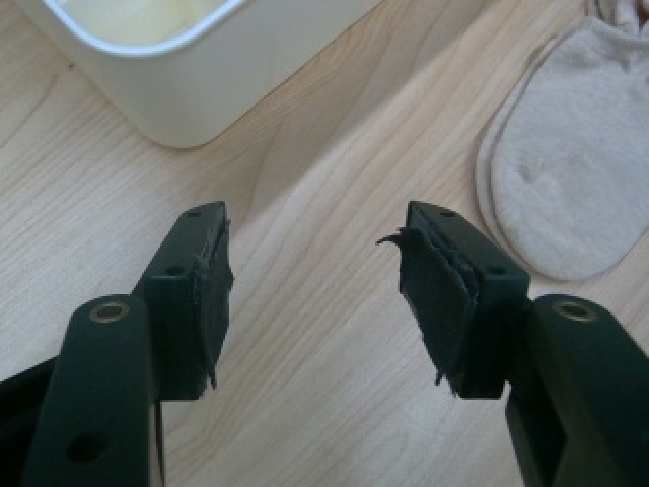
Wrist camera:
The distance separating the spot at (597,37) and the white plastic compartment box located at (161,78) is roughly 8.9 inches.
The camera depth at the spot at (280,272) is 7.5 inches.
Out of the spot at (437,134) and the white plastic compartment box located at (161,78), closest to the camera is the white plastic compartment box located at (161,78).
The image puts the spot at (195,138) at a depth of 7.5 inches.
